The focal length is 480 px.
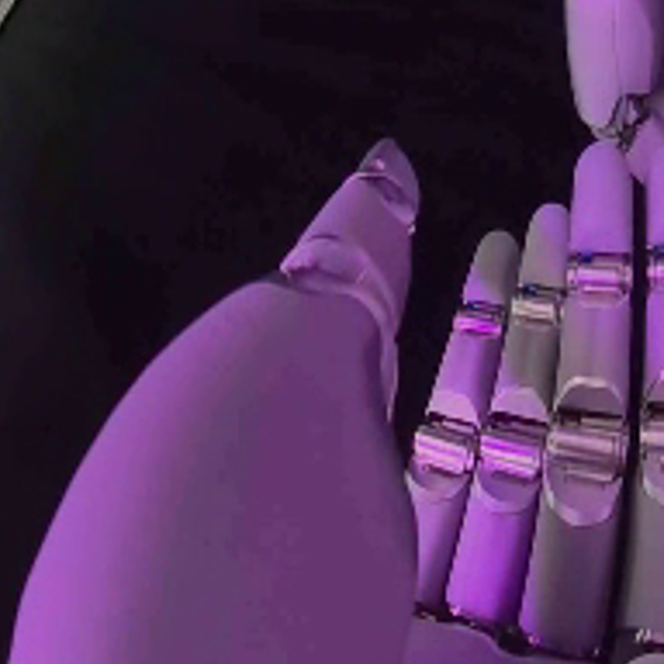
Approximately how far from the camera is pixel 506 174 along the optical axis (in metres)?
0.601

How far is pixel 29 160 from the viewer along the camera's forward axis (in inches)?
31.84

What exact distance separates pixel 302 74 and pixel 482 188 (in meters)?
0.325

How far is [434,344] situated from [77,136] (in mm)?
716

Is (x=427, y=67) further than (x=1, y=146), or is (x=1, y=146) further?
(x=1, y=146)

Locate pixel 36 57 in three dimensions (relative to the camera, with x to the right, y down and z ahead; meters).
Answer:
(-0.696, -0.516, 0.914)

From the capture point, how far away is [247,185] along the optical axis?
2.224ft

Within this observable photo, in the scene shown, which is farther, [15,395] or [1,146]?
[1,146]

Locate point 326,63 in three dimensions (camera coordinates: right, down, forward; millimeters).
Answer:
(-10, -344, 711)

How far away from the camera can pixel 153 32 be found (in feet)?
2.711

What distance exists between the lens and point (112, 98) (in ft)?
2.619

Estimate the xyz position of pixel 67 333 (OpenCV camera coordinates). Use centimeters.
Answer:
(-41.3, 0.1, 67.2)

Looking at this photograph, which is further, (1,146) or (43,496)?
(1,146)

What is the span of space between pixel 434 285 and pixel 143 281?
0.417 meters

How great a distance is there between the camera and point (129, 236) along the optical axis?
2.292 ft

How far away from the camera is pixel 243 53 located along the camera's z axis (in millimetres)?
755

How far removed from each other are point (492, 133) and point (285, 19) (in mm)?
399

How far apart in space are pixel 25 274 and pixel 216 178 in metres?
0.375

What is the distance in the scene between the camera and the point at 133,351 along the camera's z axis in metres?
0.642

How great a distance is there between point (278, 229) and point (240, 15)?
388 mm

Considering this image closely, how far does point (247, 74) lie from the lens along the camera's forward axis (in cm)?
74.0
